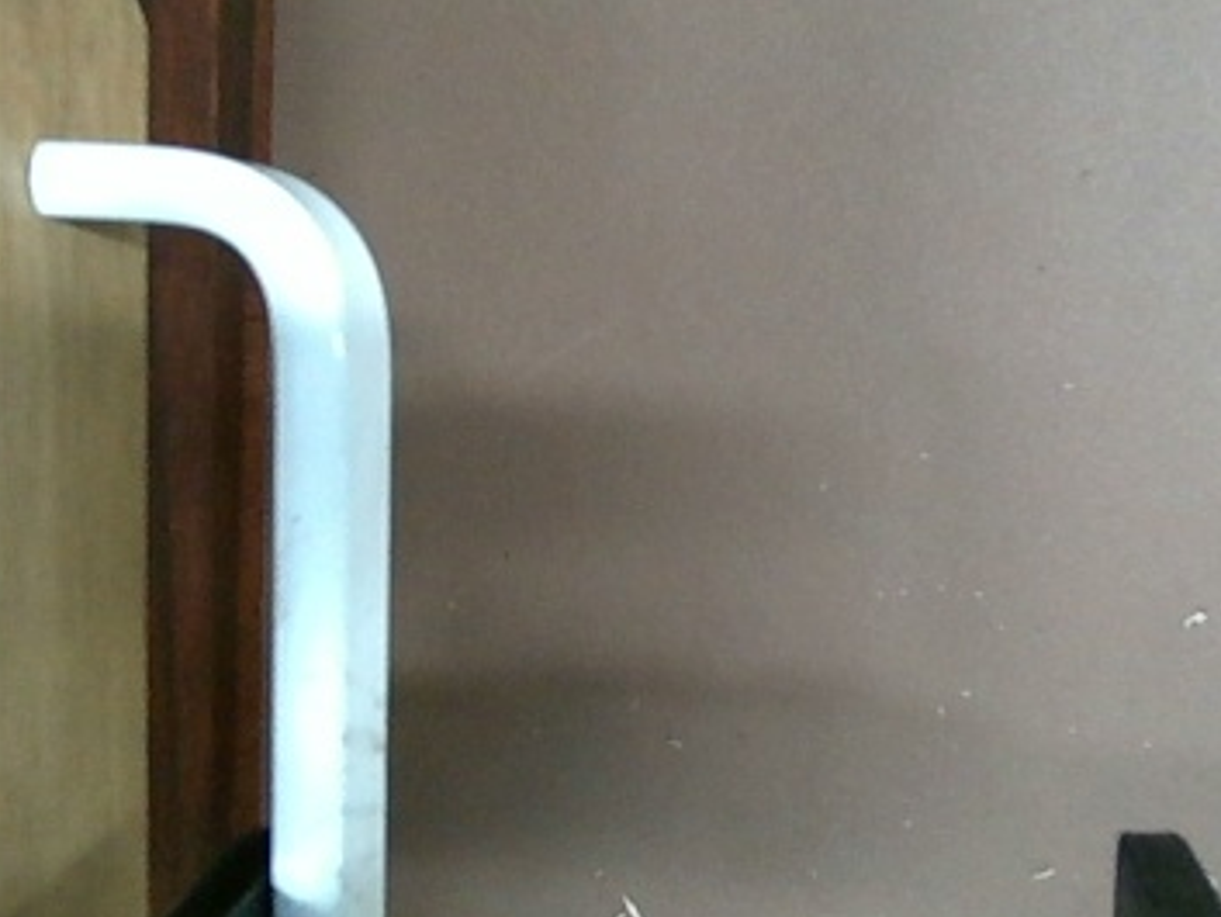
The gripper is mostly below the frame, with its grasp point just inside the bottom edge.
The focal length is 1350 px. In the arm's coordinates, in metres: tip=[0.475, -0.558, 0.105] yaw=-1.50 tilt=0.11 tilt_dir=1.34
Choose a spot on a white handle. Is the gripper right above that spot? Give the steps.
White handle: pixel (313, 261)
Going straight down, the gripper lands at: (812, 663)
Gap right in the image ≈ -0.031 m
Gap up in the image ≈ 0.077 m
Image right, in the arm's axes = (cos(yaw), sin(yaw)) = (cos(-1.50), sin(-1.50)) = (0.071, -0.997)
Image up, in the arm's axes = (-sin(yaw), cos(yaw)) = (0.997, 0.071)
Move = gap right · image right + gap up · image up = -0.031 · (0.071, -0.997) + 0.077 · (0.997, 0.071) = (0.075, 0.036) m
New position = tip + move = (0.475, -0.558) + (0.075, 0.036) = (0.550, -0.522) m
Distance to move = √(0.075² + 0.036²) = 0.083 m
Lined up (within 0.02 m)? 0.083 ≥ 0.02, so no
